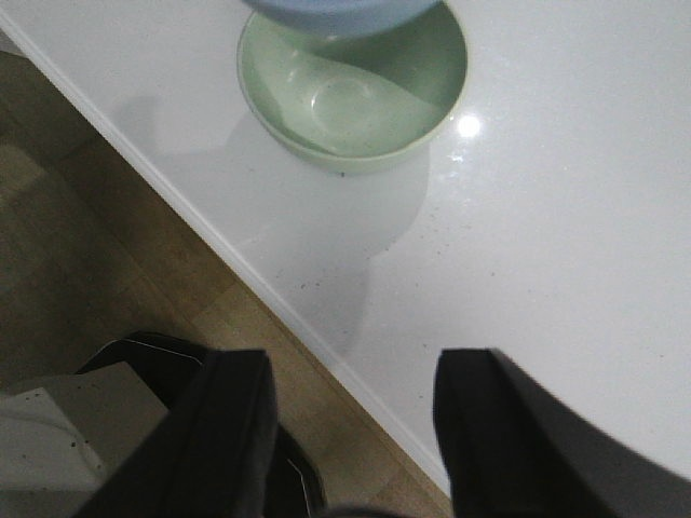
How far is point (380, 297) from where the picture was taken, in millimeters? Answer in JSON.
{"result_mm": 326}
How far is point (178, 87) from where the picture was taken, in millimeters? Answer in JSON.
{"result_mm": 372}
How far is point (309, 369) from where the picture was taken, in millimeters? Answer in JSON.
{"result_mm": 1119}
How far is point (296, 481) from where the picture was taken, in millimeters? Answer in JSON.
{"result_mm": 936}
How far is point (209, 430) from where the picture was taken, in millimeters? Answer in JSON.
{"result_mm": 84}
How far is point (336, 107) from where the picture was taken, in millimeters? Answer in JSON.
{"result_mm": 352}
